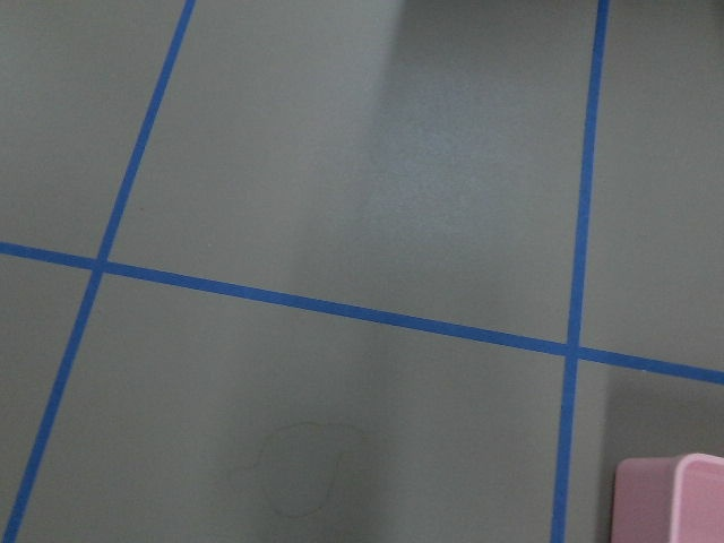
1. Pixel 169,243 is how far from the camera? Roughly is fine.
18 in
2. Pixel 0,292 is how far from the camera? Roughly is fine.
18 in
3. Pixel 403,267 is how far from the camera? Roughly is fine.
17 in
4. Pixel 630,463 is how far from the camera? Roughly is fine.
15 in
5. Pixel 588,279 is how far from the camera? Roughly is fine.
17 in
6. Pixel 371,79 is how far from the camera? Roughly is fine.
19 in
